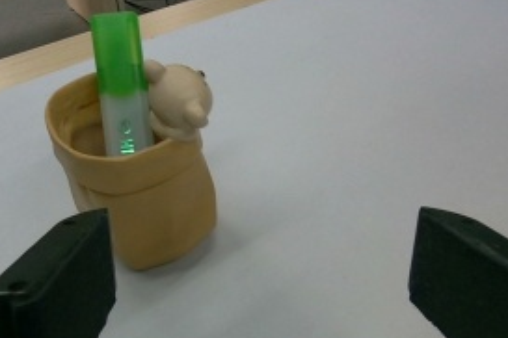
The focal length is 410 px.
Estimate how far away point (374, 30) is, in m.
0.420
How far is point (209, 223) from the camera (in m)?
0.219
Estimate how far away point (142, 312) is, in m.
0.208
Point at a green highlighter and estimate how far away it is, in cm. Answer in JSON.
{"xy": [121, 86], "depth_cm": 20.2}
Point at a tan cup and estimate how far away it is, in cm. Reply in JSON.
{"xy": [153, 186], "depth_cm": 18.2}
